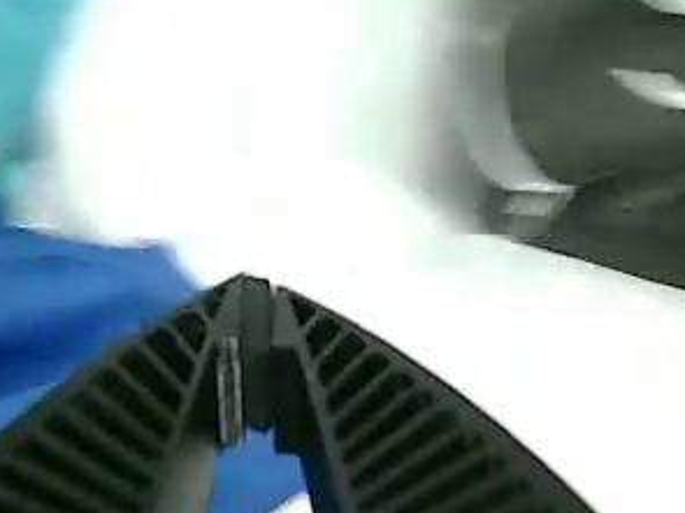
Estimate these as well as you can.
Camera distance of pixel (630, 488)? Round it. 24 centimetres
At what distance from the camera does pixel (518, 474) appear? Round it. 10 centimetres
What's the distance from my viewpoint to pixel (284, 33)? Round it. 21 centimetres
